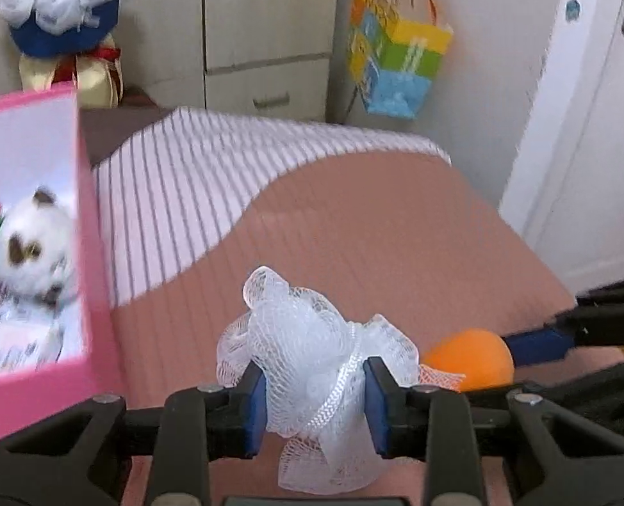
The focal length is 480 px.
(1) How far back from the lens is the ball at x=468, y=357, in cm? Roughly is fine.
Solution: about 21 centimetres
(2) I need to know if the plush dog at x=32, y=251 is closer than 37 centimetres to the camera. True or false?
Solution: true
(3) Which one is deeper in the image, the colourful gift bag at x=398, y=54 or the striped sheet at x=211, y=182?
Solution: the colourful gift bag
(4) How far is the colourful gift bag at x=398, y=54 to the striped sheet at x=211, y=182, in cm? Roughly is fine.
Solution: about 50 centimetres
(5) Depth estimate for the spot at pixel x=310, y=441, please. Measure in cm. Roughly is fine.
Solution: about 14 centimetres
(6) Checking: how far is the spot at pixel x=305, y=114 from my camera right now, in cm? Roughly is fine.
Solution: about 127 centimetres
